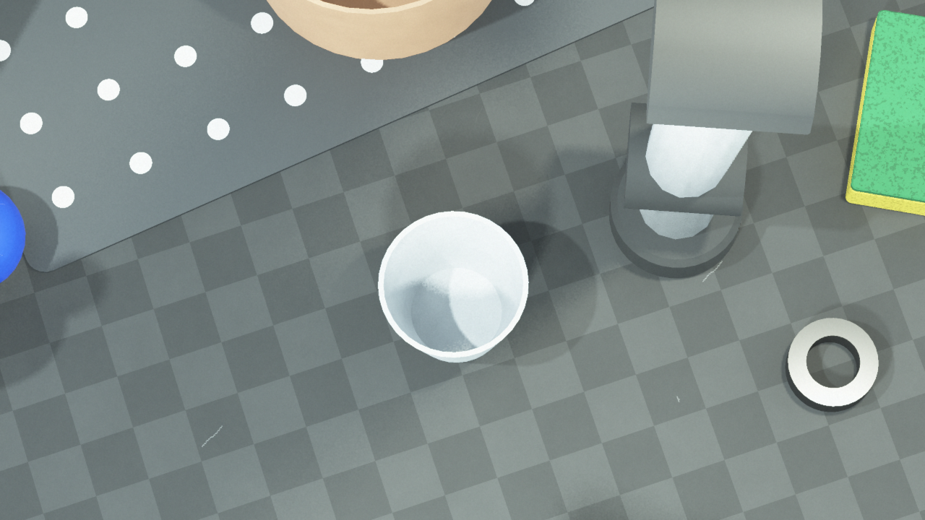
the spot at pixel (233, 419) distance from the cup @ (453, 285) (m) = 0.15
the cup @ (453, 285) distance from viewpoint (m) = 1.70
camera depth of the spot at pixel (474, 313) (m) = 1.70
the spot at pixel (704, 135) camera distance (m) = 1.24
